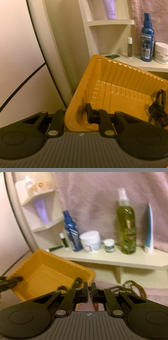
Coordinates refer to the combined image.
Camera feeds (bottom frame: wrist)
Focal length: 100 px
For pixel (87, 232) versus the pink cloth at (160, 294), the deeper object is pixel (87, 232).
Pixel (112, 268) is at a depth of 372 mm.
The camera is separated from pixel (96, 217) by 287 mm.
